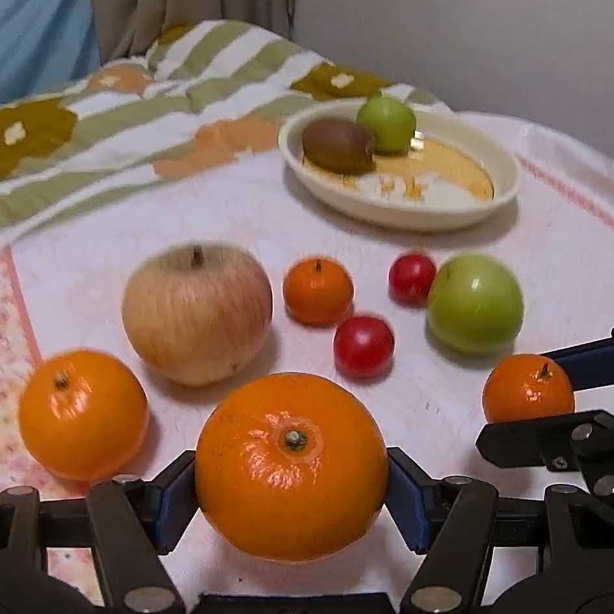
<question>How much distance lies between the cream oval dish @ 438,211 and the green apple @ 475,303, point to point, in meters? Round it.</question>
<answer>0.09 m</answer>
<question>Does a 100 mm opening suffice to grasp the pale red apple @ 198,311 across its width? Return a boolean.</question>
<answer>true</answer>
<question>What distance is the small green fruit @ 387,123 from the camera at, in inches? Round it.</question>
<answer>15 in</answer>
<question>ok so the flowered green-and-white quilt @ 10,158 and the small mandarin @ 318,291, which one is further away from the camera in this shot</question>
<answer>the flowered green-and-white quilt</answer>
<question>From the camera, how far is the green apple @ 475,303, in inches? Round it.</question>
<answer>9 in</answer>
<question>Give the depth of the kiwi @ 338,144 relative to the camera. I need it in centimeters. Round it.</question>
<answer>35 cm</answer>
